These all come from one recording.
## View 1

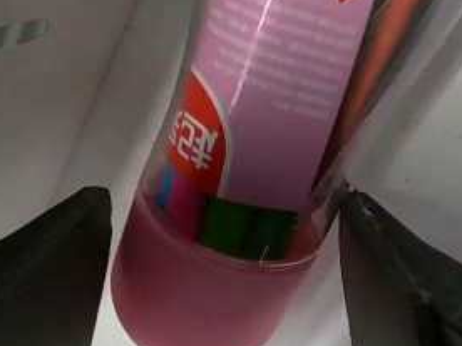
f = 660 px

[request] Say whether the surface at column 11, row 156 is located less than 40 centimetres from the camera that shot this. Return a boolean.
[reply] True
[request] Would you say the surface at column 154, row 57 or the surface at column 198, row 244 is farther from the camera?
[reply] The surface at column 154, row 57.
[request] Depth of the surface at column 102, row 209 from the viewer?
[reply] 14.5 centimetres.
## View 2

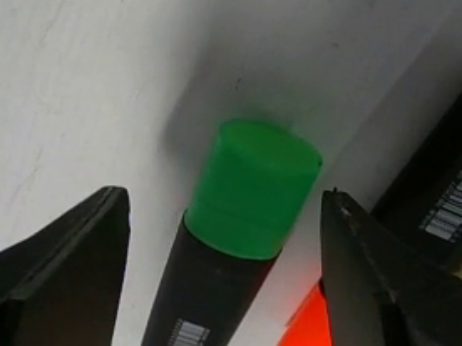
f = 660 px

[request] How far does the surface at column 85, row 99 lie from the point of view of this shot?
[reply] 16.8 centimetres.
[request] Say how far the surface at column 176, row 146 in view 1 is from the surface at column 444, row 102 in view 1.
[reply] 6.0 centimetres.
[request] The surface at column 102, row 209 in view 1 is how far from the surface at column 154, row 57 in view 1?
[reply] 4.5 centimetres.
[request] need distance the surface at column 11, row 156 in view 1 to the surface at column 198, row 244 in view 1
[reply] 5.8 centimetres.
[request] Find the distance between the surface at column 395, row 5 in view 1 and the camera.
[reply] 10.6 centimetres.
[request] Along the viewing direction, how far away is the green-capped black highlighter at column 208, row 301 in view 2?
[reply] 18.5 centimetres.
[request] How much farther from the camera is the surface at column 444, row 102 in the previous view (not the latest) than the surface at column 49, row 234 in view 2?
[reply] 2.8 centimetres.
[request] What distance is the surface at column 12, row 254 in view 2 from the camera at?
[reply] 10.4 centimetres.
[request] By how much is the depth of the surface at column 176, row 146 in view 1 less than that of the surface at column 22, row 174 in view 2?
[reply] 6.3 centimetres.
